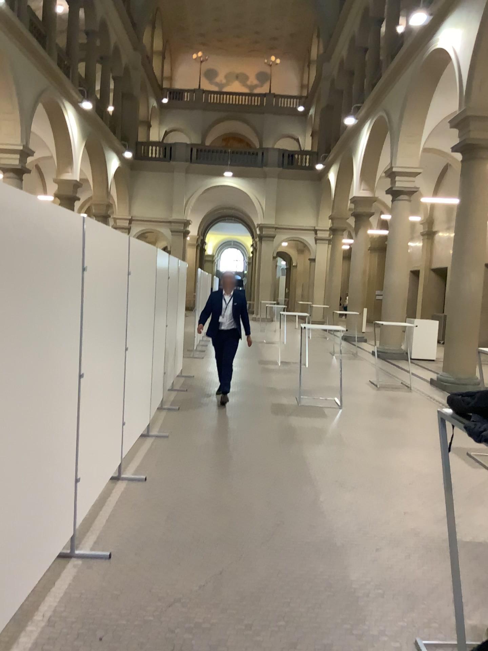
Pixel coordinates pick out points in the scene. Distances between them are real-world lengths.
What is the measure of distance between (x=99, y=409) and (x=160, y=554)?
988mm

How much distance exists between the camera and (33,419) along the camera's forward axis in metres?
2.40

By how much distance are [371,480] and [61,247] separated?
3202mm

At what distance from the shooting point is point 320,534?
11.5ft

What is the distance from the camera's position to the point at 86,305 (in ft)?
10.3

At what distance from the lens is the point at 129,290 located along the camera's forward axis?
4.36 meters

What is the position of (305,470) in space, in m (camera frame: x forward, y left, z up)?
(4.69, -0.54, -1.32)

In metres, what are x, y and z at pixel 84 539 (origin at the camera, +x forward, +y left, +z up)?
(3.26, 0.96, -1.33)

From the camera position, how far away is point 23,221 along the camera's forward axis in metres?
2.23

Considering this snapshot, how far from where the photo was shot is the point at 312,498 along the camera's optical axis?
4.10 m

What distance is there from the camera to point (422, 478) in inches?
183

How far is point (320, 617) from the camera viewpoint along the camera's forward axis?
2.63 m

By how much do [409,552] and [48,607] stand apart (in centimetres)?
210

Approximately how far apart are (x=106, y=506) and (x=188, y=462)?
1105 mm

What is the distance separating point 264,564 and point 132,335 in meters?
2.18

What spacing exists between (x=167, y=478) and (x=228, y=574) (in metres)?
1.52

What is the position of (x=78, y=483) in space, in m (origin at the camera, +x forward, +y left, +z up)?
(3.31, 1.00, -1.01)

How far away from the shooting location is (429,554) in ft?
10.9
